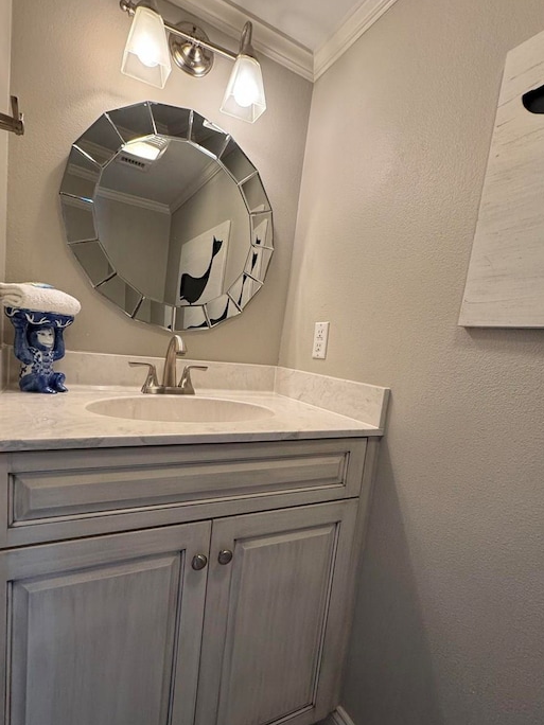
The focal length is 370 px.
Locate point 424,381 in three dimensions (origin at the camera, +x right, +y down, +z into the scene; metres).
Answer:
(0.37, 0.05, 0.90)

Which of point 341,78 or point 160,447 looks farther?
point 341,78

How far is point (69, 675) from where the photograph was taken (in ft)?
2.11

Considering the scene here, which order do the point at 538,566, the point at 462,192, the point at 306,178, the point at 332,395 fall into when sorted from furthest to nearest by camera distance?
the point at 306,178, the point at 332,395, the point at 462,192, the point at 538,566

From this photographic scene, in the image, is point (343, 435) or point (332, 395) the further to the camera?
point (332, 395)

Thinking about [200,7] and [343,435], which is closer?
[343,435]

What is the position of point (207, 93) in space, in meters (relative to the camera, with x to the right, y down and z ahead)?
(-0.21, -0.87, 1.29)

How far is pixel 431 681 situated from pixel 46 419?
1.02m

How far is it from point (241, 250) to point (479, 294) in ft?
2.79

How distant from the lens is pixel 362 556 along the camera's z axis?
1017mm

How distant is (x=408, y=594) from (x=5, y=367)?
122 centimetres

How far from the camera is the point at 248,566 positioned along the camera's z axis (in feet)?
2.71

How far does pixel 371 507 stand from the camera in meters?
1.01

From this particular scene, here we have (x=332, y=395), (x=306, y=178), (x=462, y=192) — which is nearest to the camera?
(x=462, y=192)

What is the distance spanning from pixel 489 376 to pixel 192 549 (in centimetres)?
71

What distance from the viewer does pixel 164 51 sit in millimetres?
1091

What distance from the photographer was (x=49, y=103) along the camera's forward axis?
3.57 feet

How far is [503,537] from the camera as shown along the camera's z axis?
2.30ft

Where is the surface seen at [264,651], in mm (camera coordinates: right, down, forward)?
(-19, 724, 868)

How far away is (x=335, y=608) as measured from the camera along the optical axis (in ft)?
3.22

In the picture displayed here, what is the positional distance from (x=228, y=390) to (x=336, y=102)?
3.47ft

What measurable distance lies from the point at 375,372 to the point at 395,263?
30cm

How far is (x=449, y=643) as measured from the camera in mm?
765
